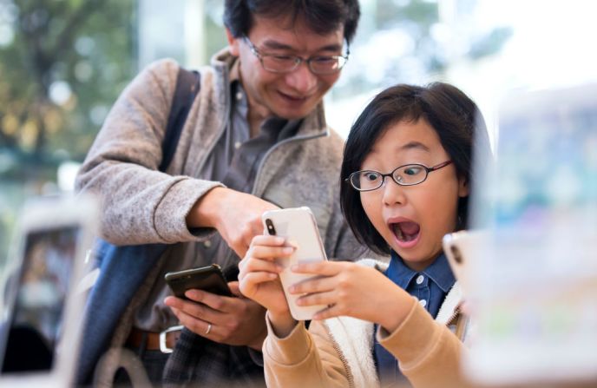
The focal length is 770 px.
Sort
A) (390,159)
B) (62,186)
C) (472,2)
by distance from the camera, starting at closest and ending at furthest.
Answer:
(390,159)
(472,2)
(62,186)

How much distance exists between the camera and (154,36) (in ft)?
16.8

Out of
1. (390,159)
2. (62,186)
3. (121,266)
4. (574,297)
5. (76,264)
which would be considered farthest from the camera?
(62,186)

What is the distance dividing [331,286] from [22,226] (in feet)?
1.51

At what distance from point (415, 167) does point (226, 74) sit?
2.48 ft

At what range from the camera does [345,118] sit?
416 centimetres

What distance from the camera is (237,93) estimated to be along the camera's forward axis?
206cm

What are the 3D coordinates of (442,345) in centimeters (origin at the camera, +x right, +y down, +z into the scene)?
(21, 21, 110)

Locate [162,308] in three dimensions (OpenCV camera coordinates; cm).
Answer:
(-31, 27, 179)

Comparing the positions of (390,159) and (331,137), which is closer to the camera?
(390,159)

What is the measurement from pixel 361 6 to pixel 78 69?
3.81 metres

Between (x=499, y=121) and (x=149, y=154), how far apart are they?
1317mm

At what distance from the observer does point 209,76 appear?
6.79ft

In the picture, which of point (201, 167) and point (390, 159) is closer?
point (390, 159)

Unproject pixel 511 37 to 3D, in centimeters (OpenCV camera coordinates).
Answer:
(95, -70, 346)

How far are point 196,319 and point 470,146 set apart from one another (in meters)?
0.67

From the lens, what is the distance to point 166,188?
5.46 feet

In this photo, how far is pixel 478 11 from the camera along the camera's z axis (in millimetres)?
3879

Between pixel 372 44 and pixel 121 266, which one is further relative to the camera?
pixel 372 44

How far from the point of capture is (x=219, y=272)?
158 centimetres

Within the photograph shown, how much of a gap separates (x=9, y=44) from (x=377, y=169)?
464 centimetres

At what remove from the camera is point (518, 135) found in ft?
2.23

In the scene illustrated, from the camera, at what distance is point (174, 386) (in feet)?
5.38
